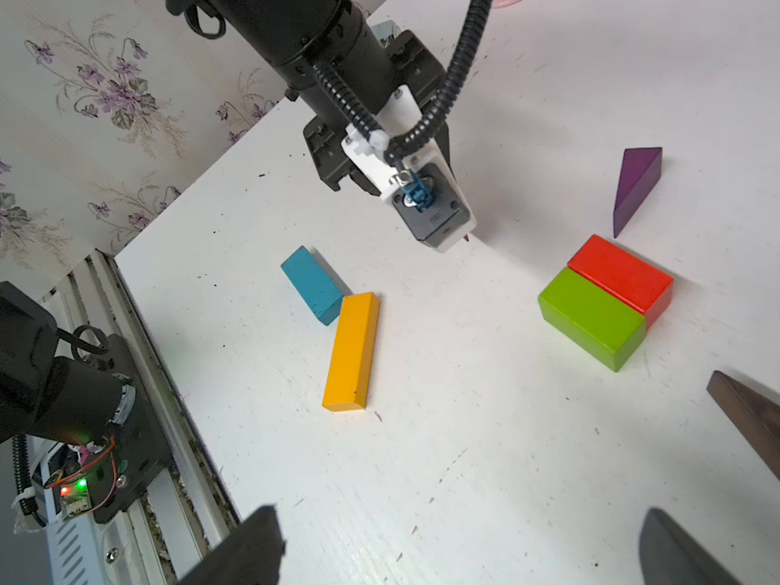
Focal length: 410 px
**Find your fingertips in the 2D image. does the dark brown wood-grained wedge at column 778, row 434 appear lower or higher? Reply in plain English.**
The dark brown wood-grained wedge at column 778, row 434 is higher in the 2D image.

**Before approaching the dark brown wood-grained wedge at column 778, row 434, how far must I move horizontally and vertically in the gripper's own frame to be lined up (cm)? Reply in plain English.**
The in-plane displacement from the gripper axis to the dark brown wood-grained wedge at column 778, row 434 amounts to 15.5 cm right and 5.3 cm down.

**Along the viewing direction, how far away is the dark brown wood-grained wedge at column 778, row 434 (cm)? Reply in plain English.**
The distance between the lens and the dark brown wood-grained wedge at column 778, row 434 is 19.5 cm.

